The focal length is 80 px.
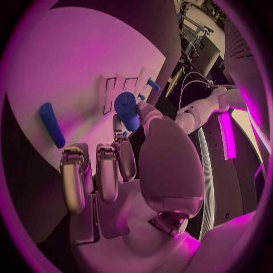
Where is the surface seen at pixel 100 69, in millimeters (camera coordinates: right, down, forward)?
(-45, -71, 82)

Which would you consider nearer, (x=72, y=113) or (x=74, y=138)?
(x=72, y=113)

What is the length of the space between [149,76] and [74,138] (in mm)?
236

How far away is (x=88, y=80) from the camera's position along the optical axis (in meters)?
0.076

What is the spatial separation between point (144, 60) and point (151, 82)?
6.9 centimetres

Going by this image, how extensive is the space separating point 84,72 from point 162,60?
0.274 metres

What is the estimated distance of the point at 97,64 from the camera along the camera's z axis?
73 millimetres

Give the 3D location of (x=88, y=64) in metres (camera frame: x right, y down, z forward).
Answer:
(-0.052, -0.066, 0.063)

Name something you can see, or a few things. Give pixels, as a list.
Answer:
- loose blue peg (51, 124)

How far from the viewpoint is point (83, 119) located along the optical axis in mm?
105

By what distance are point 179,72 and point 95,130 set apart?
69.68 inches

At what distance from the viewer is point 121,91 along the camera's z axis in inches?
4.88

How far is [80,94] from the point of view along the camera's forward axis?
7.8 centimetres

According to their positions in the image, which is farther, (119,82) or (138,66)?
(138,66)

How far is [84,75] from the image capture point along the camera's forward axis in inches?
2.65

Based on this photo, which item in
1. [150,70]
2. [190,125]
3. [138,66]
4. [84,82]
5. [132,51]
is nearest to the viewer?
[84,82]

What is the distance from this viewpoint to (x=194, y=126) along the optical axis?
293 millimetres

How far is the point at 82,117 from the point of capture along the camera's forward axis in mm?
101
